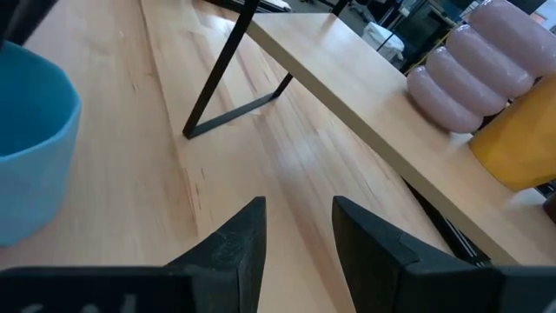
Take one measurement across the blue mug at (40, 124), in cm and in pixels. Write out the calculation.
Actual span ≈ 10.7 cm
Opposite edges: (40, 56), (40, 226)
Span in the image = 226 − 56 = 170 px
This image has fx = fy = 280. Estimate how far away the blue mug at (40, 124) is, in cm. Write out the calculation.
Distance = focal length × actual span ÷ span in the image = 280 × 10.7 ÷ 170 = 17.6 cm
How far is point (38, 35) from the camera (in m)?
0.293
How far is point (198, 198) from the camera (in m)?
0.267
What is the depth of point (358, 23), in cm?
335.3
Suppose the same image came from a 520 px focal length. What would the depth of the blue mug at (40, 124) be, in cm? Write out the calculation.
Distance = focal length × actual span ÷ span in the image = 520 × 10.7 ÷ 170 = 32.7 cm
